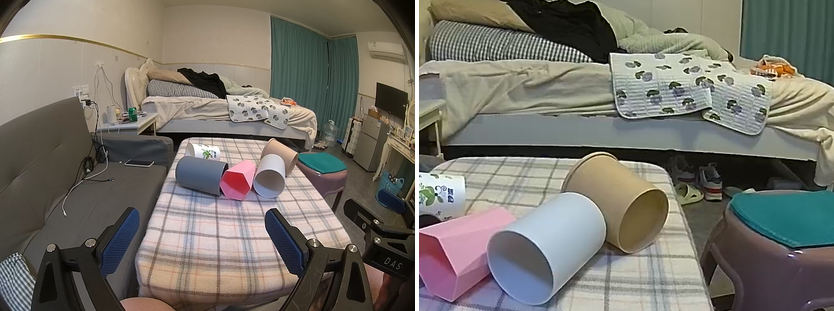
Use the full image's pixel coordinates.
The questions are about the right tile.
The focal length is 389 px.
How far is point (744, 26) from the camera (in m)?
2.631
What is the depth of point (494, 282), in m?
0.353
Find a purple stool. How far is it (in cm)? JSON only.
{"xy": [799, 257], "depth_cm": 48.7}
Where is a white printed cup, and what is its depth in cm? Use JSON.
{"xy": [431, 187], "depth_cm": 42.5}
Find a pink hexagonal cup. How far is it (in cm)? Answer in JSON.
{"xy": [460, 253], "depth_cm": 30.9}
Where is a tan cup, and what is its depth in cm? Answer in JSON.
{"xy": [619, 200], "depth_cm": 36.9}
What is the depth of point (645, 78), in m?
1.474
